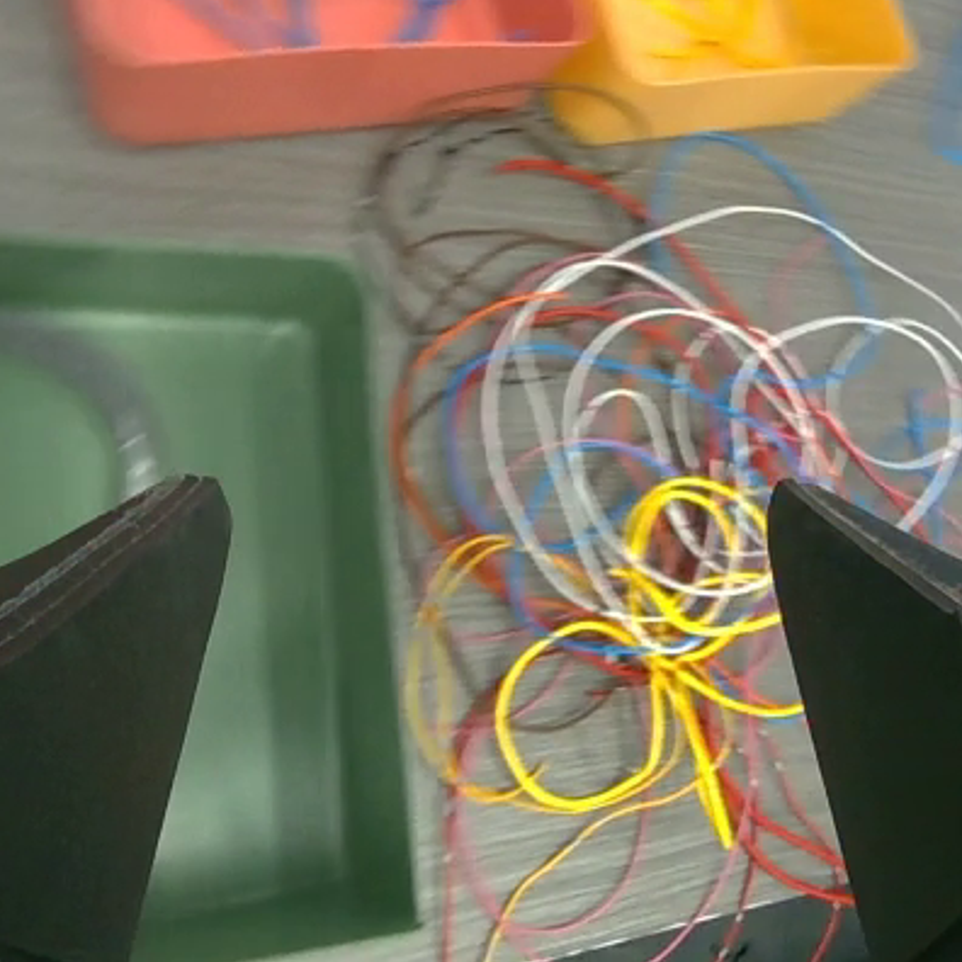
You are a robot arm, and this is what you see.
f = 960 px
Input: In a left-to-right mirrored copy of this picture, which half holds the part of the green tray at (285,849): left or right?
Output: Right.
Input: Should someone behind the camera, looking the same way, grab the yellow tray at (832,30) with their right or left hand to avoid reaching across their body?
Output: Right.
